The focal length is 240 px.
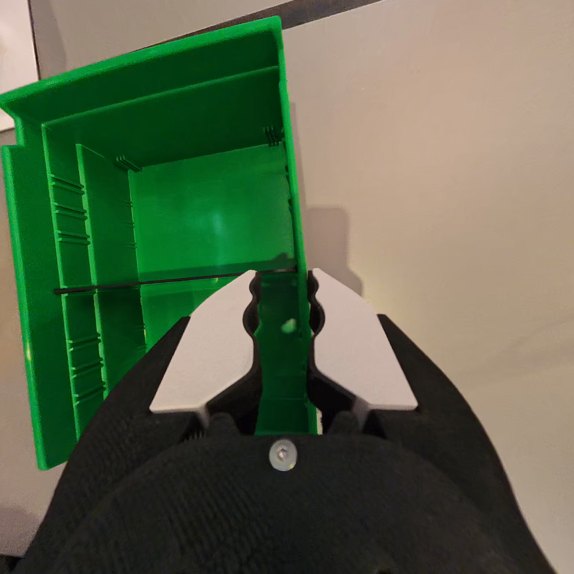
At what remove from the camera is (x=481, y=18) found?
0.681 feet

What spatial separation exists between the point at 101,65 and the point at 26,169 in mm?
99

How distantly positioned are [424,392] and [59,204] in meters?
0.283

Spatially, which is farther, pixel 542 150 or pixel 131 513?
pixel 542 150

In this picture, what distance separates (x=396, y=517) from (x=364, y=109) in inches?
11.16

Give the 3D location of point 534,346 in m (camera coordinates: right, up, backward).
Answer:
(0.217, -0.052, -0.212)

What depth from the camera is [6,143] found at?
299mm

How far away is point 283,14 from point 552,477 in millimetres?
498

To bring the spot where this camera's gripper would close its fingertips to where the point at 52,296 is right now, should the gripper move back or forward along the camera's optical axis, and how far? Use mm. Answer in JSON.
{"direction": "forward", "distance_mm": 49}

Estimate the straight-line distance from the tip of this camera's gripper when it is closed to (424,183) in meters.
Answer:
0.174

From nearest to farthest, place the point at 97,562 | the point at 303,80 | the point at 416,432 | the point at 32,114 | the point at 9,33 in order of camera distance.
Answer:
the point at 97,562
the point at 416,432
the point at 32,114
the point at 303,80
the point at 9,33

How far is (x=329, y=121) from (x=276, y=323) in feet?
0.672

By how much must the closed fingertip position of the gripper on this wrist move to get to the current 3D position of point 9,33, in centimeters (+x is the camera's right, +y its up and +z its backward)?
(-32.9, 29.4, -14.1)

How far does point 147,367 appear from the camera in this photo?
7.4 cm

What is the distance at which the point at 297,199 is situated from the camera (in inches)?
5.61

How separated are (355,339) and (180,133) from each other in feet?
0.790

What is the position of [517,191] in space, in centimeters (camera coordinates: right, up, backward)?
(20.0, 8.3, -20.9)

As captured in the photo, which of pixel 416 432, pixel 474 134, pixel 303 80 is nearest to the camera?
pixel 416 432

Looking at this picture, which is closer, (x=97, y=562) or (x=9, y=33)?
(x=97, y=562)

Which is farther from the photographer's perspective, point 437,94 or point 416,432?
point 437,94

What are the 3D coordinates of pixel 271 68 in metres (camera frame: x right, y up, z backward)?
(-0.010, 0.148, -0.163)

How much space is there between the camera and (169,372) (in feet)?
0.237

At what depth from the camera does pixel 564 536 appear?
21.4 cm

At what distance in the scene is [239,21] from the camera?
0.244 m

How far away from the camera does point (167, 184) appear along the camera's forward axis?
0.864 ft

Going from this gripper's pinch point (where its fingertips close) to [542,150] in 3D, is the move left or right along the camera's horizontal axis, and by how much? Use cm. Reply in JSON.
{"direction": "right", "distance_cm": 21.8}

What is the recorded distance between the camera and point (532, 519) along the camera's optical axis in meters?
0.218
